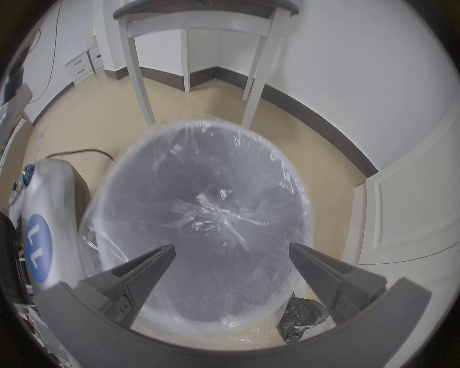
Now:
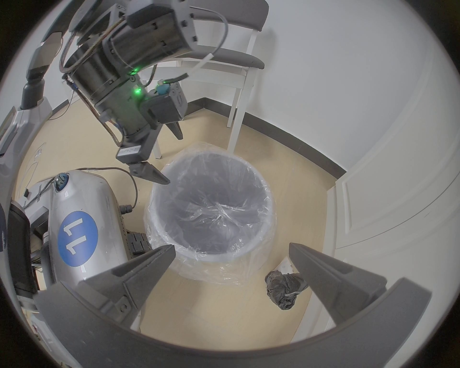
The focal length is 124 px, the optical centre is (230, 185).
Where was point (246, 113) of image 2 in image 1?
[266, 85]
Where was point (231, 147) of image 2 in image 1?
[246, 122]
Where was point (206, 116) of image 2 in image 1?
[217, 87]
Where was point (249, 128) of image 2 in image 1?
[269, 103]
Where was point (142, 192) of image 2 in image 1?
hidden
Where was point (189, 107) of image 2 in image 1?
[198, 76]
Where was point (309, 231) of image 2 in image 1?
[330, 238]
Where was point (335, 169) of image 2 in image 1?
[366, 166]
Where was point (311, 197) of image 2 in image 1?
[337, 195]
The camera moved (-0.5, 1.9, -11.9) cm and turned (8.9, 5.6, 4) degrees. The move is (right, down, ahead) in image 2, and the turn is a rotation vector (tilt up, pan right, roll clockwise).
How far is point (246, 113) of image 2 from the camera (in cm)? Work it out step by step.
Same point in image 1: (266, 85)
Lens distortion: too large to triangulate
Depth: about 79.2 cm
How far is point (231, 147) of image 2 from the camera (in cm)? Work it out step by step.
Same point in image 1: (246, 122)
Lens distortion: small
Without the rotation = (246, 122) rotated by (-8.9, -5.6, -4) degrees = (230, 144)
Disparity in y = 144 - 147 = -3 px, too small to triangulate
Depth: about 48.8 cm
